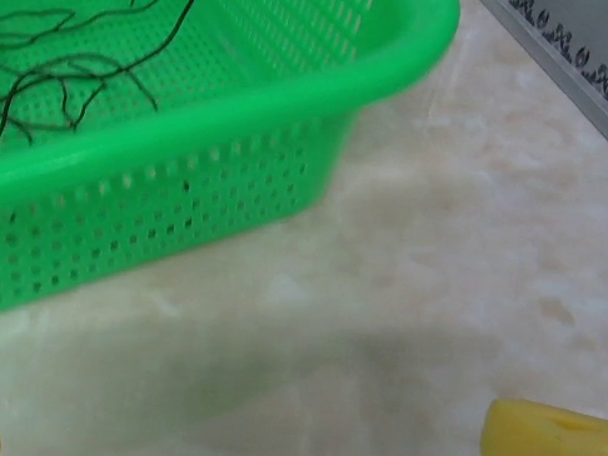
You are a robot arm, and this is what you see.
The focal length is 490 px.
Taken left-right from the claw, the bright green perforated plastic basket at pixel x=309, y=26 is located 3.5 cm right.
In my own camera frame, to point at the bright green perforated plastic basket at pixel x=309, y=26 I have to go up.
